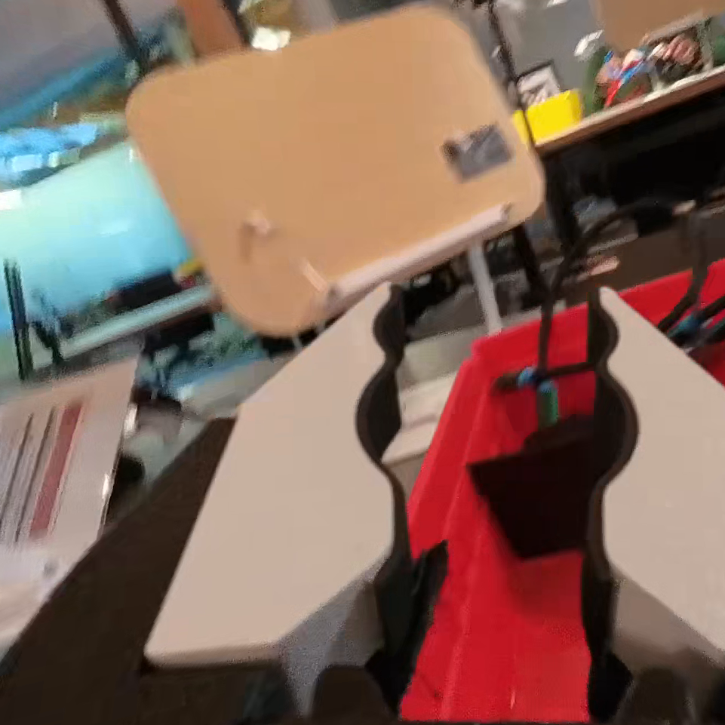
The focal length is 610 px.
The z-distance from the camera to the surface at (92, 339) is 2.8 m.
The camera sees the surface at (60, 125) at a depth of 5.1 m.
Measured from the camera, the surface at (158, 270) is 5.4 m away.
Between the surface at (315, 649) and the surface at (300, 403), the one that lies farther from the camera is the surface at (300, 403).
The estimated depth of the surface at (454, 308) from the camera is 4.1 m.
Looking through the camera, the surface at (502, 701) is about 0.3 m away.
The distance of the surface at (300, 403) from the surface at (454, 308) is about 4.0 m.
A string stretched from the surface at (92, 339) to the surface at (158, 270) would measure 2.7 m.
